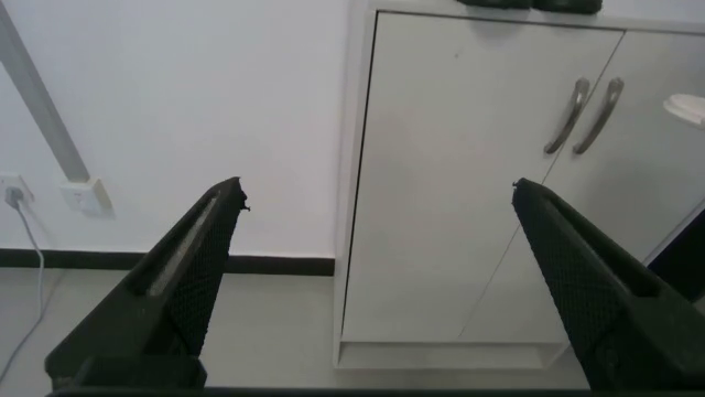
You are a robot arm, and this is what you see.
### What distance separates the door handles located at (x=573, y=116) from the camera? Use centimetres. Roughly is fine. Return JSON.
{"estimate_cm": 43}

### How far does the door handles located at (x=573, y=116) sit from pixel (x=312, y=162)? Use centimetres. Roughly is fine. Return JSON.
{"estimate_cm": 53}

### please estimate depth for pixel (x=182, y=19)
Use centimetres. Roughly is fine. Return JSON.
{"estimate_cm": 62}

